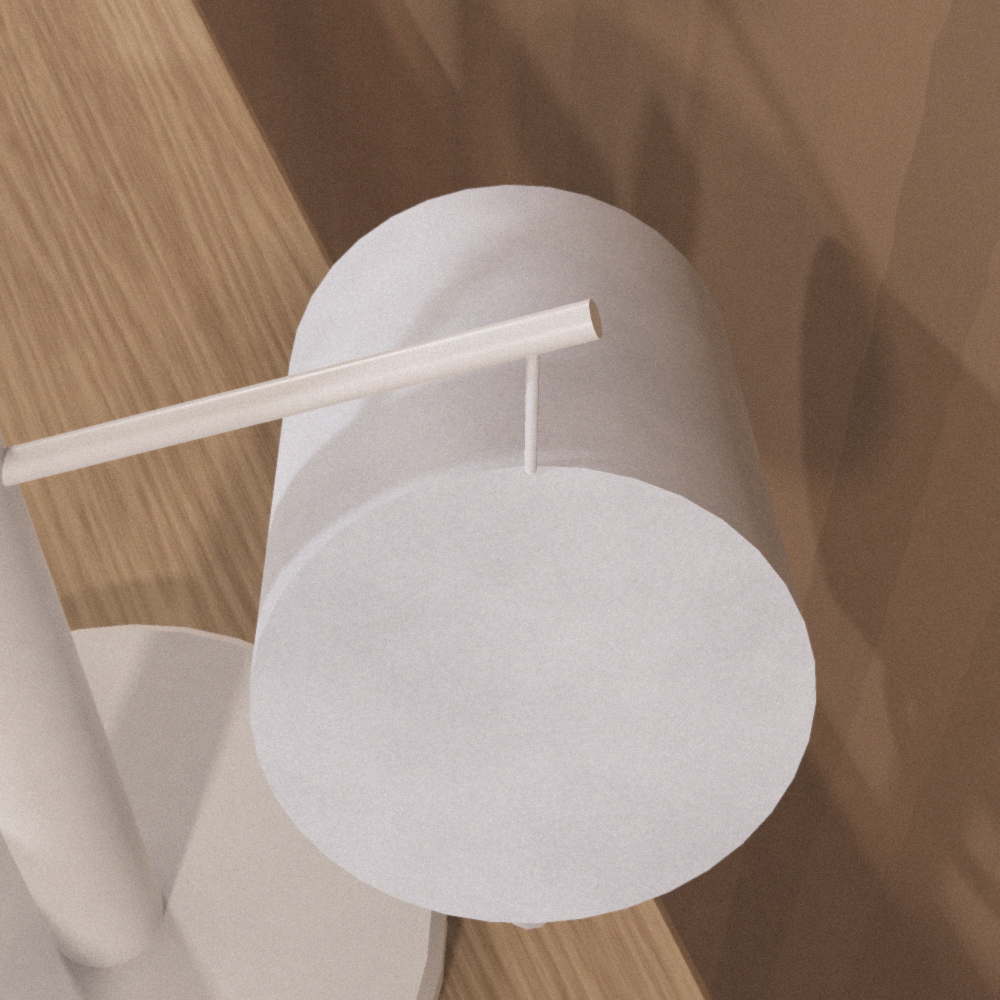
(1) Does pixel (592, 114) appear deeper in the image than pixel (283, 392)? (yes/no)
Solution: Yes
(2) What's the distance from my viewpoint to the mug at (512, 606)?
Solution: 31.0 cm
(3) Farther one, pixel (465, 524) or pixel (972, 226)?
Solution: Pixel (972, 226)
(4) Which sits in front relative to the camera, pixel (237, 437) or pixel (10, 756)?
Solution: Pixel (10, 756)
(5) Would you say pixel (260, 569) lies more than 20 cm from where the camera is? (yes/no)
Solution: Yes
(6) Can you estimate how far pixel (260, 569) is from the mug at (512, 606)?
Solution: 19.3 cm
